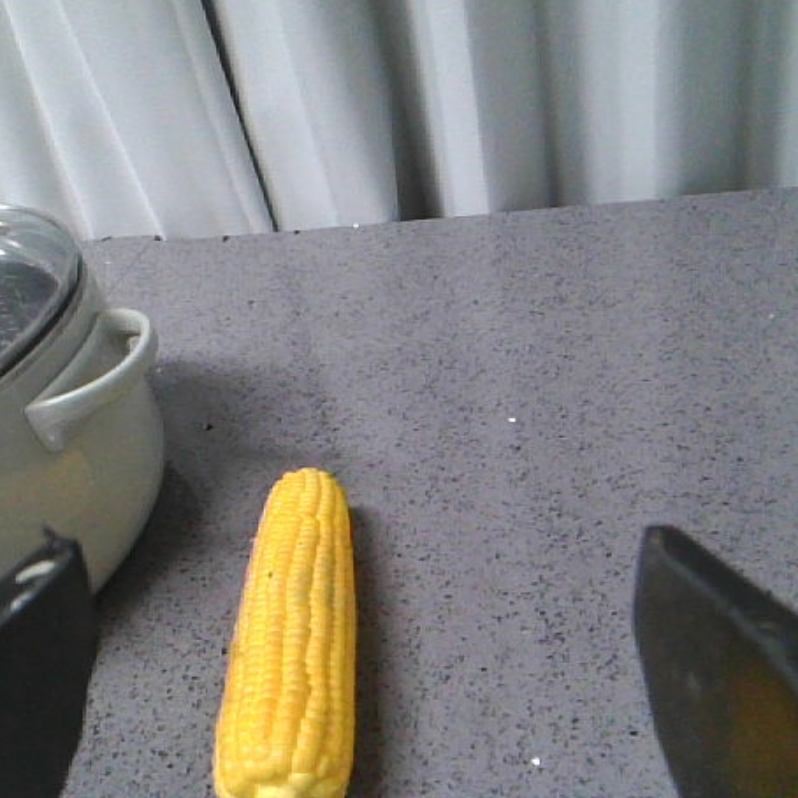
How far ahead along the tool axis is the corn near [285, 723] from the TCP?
5.1 inches.
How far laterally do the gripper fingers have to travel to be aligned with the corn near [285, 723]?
0.9 inches to the left.
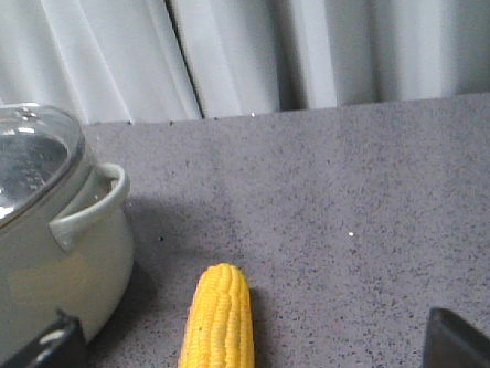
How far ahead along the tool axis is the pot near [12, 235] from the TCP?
8.2 inches.
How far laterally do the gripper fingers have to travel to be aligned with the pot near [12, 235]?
5.7 inches to the left.
